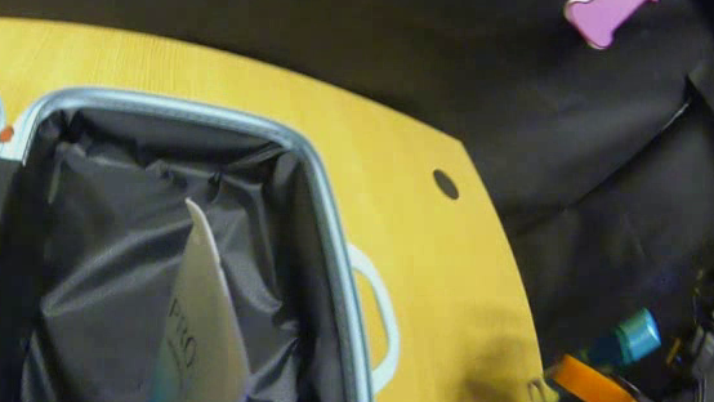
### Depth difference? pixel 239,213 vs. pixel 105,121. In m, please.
0.066 m

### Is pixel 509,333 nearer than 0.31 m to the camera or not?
no

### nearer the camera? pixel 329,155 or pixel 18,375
pixel 18,375

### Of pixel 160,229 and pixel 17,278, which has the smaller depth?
pixel 17,278

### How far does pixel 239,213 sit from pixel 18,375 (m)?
0.217 m

